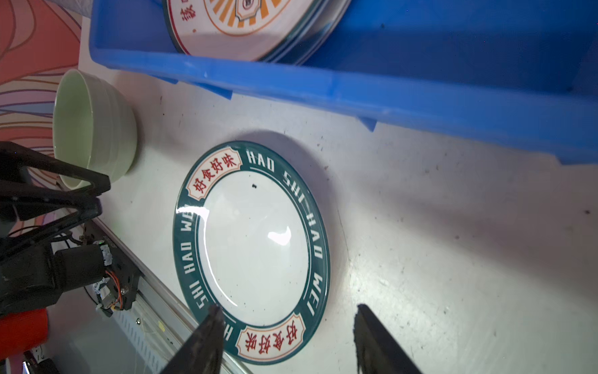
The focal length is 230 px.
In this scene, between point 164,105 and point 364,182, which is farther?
point 164,105

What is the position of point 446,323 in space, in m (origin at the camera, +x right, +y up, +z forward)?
(0.100, -0.086, 0.157)

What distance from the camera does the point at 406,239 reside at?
16.8 centimetres

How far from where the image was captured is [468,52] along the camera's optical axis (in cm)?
14.5

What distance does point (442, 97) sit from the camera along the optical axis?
0.075 meters

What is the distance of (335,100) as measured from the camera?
92 millimetres

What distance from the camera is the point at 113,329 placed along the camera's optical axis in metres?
0.388

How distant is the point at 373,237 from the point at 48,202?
0.250 metres

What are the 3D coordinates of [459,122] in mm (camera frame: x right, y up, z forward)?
(50, 19, 73)

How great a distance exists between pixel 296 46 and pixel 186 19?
138 mm

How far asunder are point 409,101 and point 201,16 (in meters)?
0.235

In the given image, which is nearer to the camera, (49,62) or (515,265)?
(515,265)

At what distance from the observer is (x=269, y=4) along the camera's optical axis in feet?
0.618

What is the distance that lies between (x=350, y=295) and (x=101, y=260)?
41.4cm

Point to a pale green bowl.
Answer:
[91, 127]

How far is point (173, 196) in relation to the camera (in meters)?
0.303

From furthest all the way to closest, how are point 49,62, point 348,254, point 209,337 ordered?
1. point 49,62
2. point 348,254
3. point 209,337

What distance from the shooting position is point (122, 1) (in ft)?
0.663
